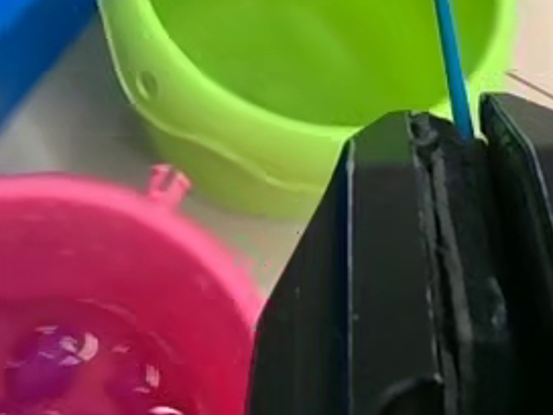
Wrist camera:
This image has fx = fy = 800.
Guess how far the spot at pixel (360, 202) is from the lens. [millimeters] Its depth is about 68 millimeters.
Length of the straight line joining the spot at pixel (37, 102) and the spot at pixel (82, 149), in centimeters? About 2.1 centimeters, straight-line.
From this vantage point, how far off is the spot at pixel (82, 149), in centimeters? Looks like 26.4 centimeters.
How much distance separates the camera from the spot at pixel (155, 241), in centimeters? The depth is 19.0 centimeters.
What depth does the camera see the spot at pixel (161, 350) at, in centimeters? That's 22.7 centimeters.
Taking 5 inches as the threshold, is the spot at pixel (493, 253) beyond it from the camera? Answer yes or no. no
